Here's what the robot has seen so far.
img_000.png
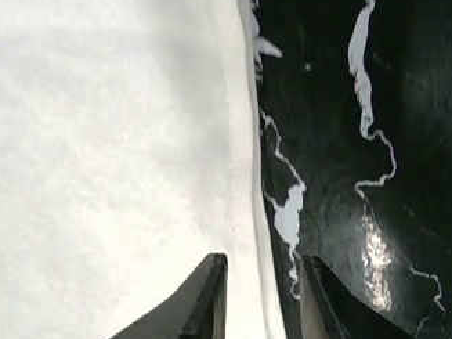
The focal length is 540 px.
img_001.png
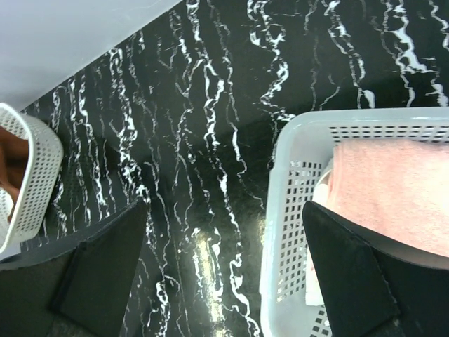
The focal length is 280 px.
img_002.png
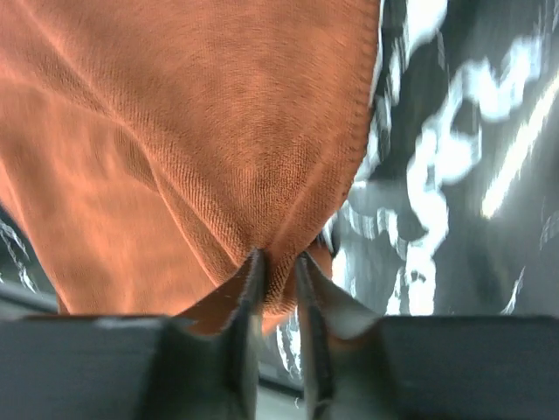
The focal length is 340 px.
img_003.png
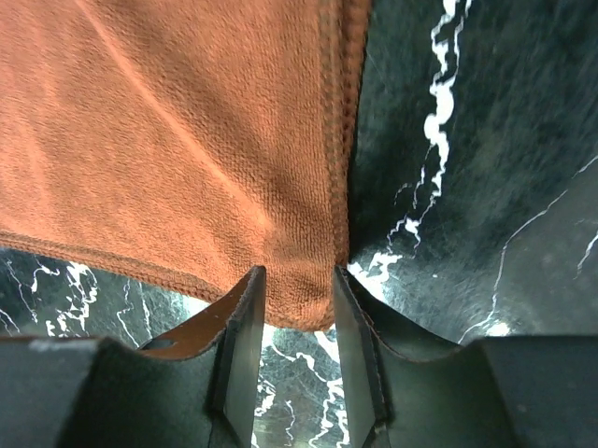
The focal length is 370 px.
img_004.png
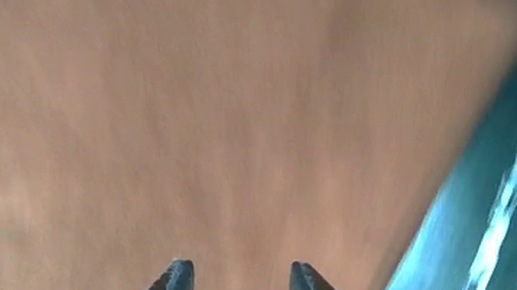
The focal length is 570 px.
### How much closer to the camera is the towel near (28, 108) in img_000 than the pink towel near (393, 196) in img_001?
68 mm

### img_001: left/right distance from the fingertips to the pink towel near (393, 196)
right by 179 mm

